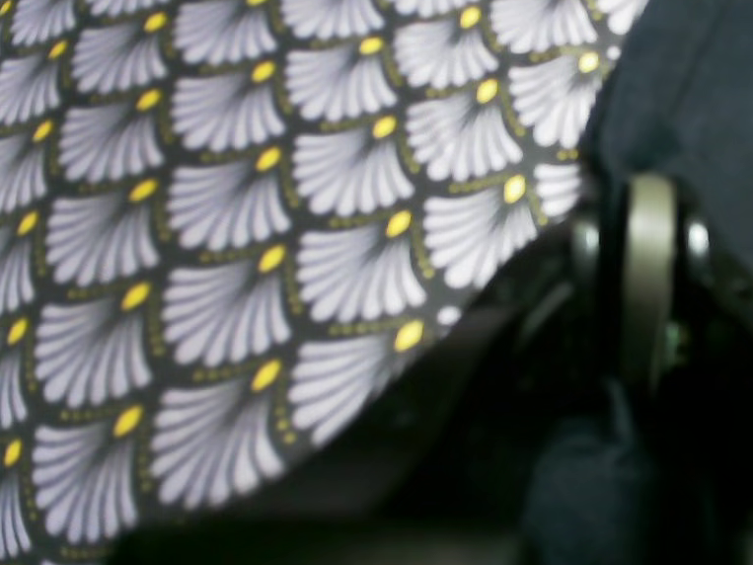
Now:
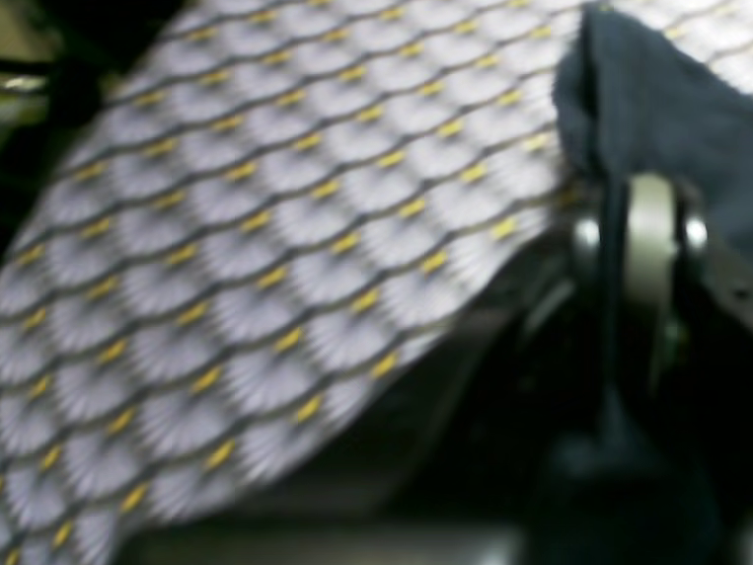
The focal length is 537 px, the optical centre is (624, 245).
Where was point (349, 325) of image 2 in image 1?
[241, 292]
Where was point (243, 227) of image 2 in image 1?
[130, 107]
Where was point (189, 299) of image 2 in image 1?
[25, 200]
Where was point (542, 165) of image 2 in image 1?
[584, 100]
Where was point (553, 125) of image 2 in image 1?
[617, 42]
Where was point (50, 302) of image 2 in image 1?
out of view
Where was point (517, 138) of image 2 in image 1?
[560, 51]
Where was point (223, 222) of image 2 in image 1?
[105, 94]
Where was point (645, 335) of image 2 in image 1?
moved
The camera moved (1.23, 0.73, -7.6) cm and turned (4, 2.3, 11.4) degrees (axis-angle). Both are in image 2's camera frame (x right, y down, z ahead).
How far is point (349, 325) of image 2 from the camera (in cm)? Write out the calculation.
Same point in image 1: (241, 292)
Lens distortion: small
Without the rotation = (241, 292) rotated by (-4, -2.3, -11.4) degrees = (224, 412)
Shift in x = 224 - 349 = -125 px
Pixels from centre = 224 - 624 = -400 px
Depth = (focal length · move right - pixels from centre · move ahead) / shift = (537 · 1.23 - (-400) · (-7.6)) / (-125) = (660.51 - 3040) / (-125) = -2379.49 / (-125) = 19.0 cm
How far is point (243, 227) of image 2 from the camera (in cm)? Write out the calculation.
Same point in image 1: (130, 107)
Lens distortion: small
Without the rotation = (130, 107) rotated by (-4, -2.3, -11.4) degrees = (79, 246)
Shift in x = 79 - 243 = -164 px
Pixels from centre = 79 - 624 = -545 px
Depth = (focal length · move right - pixels from centre · move ahead) / shift = (537 · 1.23 - (-545) · (-7.6)) / (-164) = (660.51 - 4142) / (-164) = -3481.49 / (-164) = 21.2 cm
